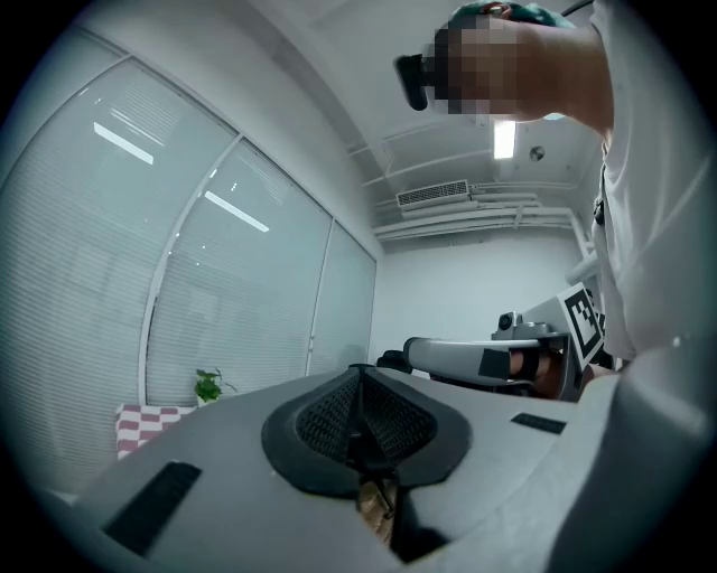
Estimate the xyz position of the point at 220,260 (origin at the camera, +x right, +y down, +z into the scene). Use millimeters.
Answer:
(-773, -144, 779)

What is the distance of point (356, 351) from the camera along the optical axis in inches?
75.77

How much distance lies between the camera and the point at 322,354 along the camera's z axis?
1.426m

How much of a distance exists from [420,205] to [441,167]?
716 millimetres

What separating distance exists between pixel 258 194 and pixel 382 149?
63.87 inches

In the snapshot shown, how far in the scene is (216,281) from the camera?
2.501 ft

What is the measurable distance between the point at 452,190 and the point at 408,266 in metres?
1.203

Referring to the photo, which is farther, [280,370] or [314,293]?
[314,293]

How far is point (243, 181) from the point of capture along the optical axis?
2.840 ft

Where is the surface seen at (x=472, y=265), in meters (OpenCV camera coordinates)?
(1.582, -0.283, 2.100)

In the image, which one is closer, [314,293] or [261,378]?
[261,378]

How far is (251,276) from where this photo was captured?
0.946 meters

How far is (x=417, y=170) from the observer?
2065 millimetres

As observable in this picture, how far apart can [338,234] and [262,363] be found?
1.375m

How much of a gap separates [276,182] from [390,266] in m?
1.934

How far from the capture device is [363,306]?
212.8cm

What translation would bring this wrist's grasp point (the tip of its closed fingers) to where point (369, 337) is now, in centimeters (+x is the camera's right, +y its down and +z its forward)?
(12.6, 64.3, 210.5)

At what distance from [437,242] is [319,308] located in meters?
2.030

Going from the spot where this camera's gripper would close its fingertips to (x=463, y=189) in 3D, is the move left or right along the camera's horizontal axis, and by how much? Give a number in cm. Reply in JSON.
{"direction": "right", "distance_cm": 118.6}

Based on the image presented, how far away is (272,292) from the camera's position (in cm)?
107.3

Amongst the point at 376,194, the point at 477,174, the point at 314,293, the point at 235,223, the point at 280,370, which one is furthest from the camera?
the point at 376,194

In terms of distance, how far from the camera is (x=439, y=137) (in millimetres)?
1530

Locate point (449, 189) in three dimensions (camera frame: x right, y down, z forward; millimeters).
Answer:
(1053, -1124, 1671)

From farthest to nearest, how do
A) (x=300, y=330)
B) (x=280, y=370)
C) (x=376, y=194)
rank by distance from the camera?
(x=376, y=194)
(x=300, y=330)
(x=280, y=370)

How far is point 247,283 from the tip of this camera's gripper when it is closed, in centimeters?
106.7

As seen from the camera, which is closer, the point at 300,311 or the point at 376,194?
the point at 300,311

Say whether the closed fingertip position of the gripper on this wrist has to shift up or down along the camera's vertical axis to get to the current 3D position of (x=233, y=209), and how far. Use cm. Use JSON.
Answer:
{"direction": "up", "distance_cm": 51.5}
